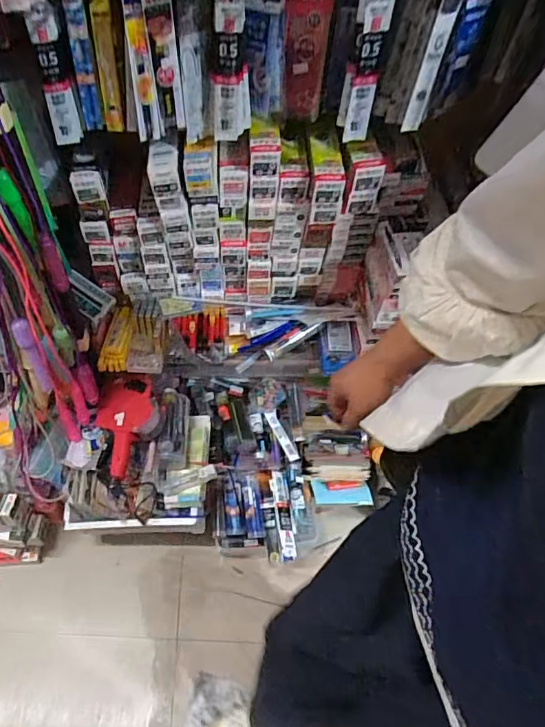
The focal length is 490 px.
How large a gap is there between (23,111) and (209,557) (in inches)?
37.63

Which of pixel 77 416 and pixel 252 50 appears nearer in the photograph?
pixel 252 50

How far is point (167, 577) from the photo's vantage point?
3.479 feet

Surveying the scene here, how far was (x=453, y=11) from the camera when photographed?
620mm

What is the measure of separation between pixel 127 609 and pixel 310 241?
2.793ft

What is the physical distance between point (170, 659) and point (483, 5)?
46.54 inches

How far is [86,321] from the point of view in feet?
2.875

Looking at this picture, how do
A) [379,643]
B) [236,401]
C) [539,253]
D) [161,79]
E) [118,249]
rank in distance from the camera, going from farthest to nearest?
[236,401]
[118,249]
[161,79]
[379,643]
[539,253]

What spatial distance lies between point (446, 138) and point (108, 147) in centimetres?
54.7

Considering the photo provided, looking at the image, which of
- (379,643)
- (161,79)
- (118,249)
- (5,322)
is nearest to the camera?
(379,643)

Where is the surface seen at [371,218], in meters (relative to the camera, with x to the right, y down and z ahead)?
(0.155, -0.239, 0.857)

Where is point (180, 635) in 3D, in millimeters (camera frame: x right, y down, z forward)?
(-203, 582, 1003)

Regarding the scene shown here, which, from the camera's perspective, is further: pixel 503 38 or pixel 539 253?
pixel 503 38

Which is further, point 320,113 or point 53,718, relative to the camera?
point 53,718

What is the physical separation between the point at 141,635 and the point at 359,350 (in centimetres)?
74.7

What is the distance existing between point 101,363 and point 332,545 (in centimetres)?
65.7

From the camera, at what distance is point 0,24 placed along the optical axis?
1.929 feet

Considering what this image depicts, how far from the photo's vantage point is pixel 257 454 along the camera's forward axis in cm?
104.8

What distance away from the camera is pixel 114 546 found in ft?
3.489

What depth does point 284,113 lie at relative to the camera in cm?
74.3

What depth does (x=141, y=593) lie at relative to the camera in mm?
1034

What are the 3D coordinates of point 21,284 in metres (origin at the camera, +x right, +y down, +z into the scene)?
(-0.373, -0.114, 0.669)

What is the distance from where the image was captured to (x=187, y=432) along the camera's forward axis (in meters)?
0.995
